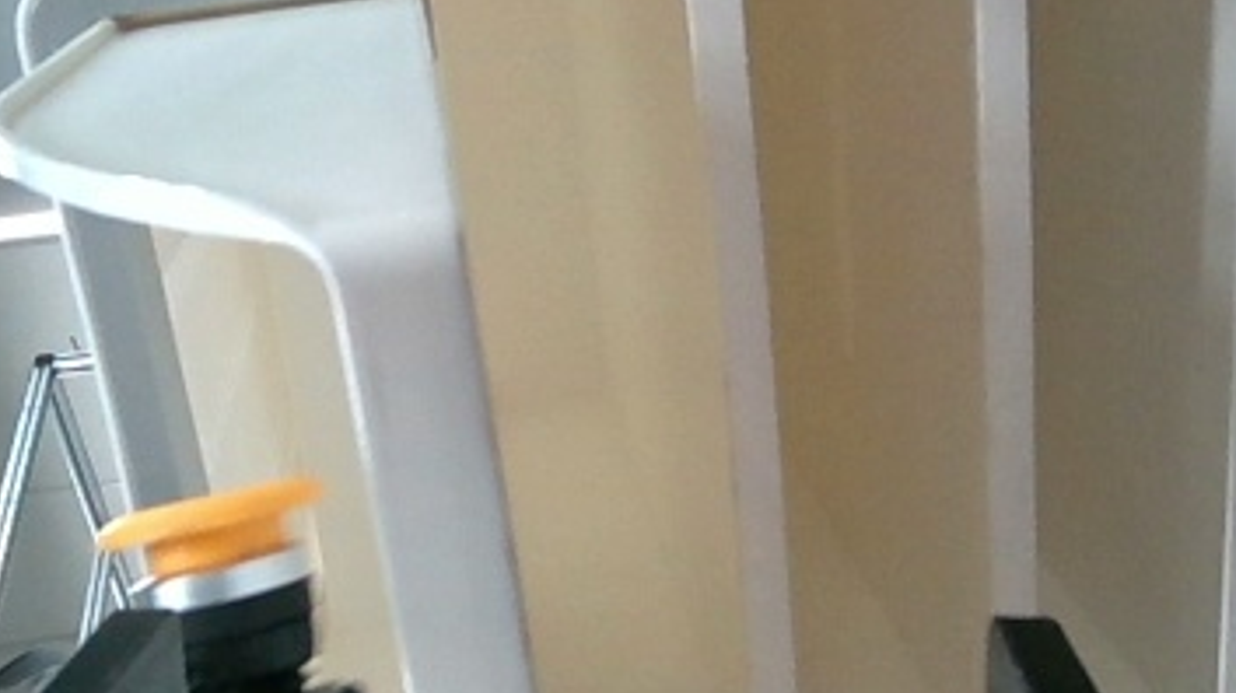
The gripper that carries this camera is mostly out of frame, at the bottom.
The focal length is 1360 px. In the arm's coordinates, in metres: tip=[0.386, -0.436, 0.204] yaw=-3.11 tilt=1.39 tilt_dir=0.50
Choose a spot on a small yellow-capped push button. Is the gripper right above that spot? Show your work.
Small yellow-capped push button: at (194, 537)
Where the gripper would land: right of the image
Error right in the image ≈ -0.114 m
Error up in the image ≈ -0.074 m
Image right, in the arm's axes = (cos(yaw), sin(yaw)) = (cos(-3.11), sin(-3.11)) = (-1.000, -0.032)
Image up, in the arm's axes = (-sin(yaw), cos(yaw)) = (0.032, -1.000)
Move = error right × image right + error up × image up = -0.114 × (-1.000, -0.032) + (-0.074) × (0.032, -1.000) = (0.112, 0.078) m
New position = tip + move = (0.386, -0.436) + (0.112, 0.078) = (0.498, -0.358) m
Length of the move = √(0.112² + 0.078²) = 0.136 m
Lined up (within 0.02 m)? 0.136 ≥ 0.02, so no
